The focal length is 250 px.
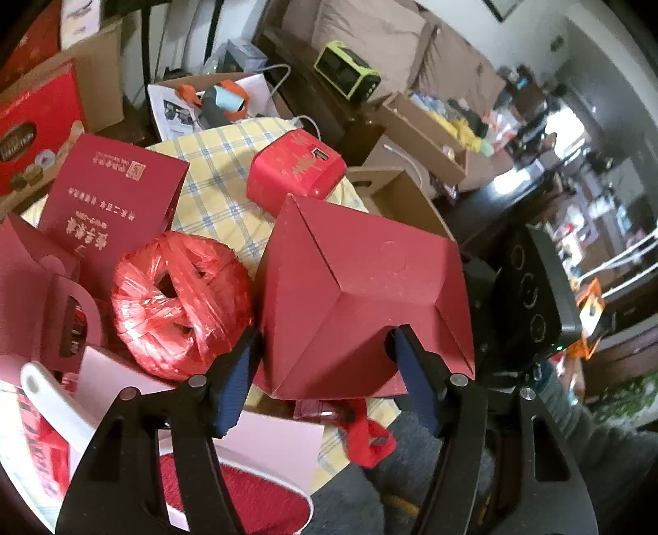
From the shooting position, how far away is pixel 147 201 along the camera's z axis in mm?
162

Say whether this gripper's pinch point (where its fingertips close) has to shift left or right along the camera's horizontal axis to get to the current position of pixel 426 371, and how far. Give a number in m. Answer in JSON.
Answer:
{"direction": "right", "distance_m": 0.034}

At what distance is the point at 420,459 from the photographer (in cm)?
23.9

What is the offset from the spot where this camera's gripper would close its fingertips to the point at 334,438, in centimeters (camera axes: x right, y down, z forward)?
(0.7, 11.2, 4.8)

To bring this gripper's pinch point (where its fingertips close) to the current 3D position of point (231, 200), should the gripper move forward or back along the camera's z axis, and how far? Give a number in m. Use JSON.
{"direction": "forward", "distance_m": 0.112}

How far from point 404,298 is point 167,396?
0.109 meters

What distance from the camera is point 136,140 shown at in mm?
400

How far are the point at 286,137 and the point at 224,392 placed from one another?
224mm

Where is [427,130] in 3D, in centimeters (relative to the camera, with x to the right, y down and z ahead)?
(37.7, -50.0, 80.9)

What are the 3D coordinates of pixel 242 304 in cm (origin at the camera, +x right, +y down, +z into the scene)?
(-4.5, 2.1, 13.0)

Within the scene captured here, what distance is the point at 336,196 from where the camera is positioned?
0.295 metres

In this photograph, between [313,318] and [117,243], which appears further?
[117,243]

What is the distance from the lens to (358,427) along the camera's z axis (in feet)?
0.606

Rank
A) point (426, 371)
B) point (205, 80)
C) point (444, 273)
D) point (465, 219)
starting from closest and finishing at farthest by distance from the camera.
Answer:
point (426, 371) < point (444, 273) < point (205, 80) < point (465, 219)

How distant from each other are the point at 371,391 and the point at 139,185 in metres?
0.217

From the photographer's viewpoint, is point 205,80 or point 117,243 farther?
point 205,80

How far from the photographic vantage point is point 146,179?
0.530 ft

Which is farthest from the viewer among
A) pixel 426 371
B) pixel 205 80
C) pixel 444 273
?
pixel 205 80

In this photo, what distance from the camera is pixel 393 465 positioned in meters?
0.247

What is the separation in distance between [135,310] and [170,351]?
0.090ft

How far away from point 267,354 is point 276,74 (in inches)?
30.04

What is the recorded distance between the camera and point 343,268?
116mm

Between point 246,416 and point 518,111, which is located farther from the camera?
point 518,111

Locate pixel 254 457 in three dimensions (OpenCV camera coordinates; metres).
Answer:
(-0.048, 0.127, 0.128)

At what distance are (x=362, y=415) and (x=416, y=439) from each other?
0.141 meters

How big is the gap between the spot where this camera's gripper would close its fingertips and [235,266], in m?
0.063

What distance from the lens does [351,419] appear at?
0.187 meters
